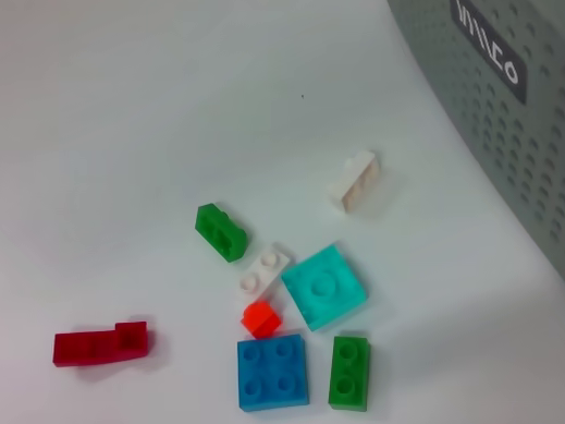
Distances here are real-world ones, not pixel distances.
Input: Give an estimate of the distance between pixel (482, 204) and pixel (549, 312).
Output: 61mm
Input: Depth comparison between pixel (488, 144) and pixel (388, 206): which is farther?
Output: pixel (388, 206)
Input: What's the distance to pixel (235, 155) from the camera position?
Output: 385mm
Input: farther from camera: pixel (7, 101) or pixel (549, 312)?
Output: pixel (7, 101)
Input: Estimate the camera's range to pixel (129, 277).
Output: 364mm
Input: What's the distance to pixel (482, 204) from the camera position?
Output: 331mm
